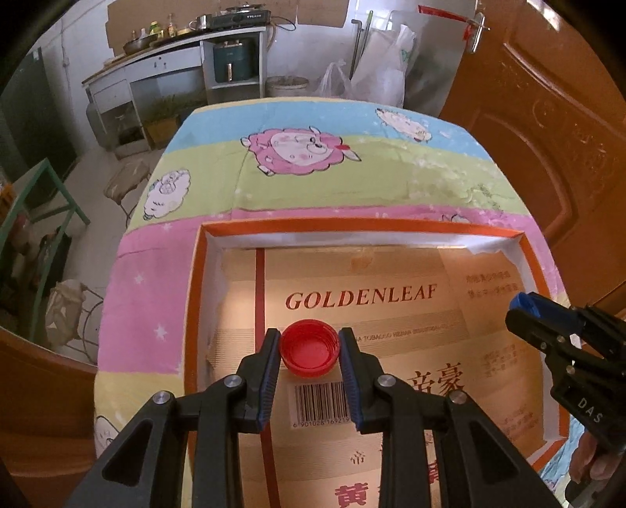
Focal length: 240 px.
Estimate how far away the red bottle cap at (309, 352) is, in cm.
11.8
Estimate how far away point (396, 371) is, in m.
0.138
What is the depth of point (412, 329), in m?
0.152
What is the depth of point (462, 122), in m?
0.590
